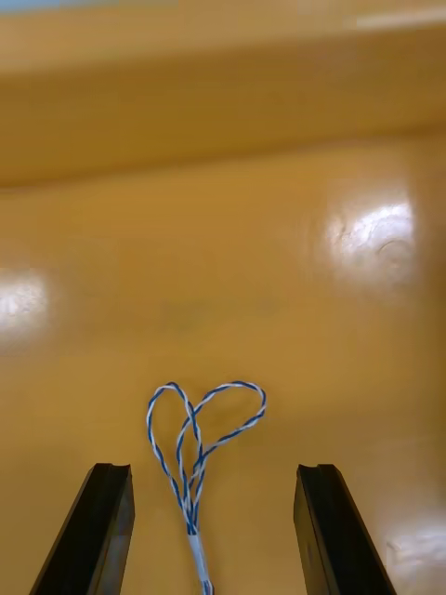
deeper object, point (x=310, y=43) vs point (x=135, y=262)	point (x=135, y=262)
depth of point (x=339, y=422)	161 millimeters
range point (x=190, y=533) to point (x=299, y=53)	180 millimeters
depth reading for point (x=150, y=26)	90 millimeters
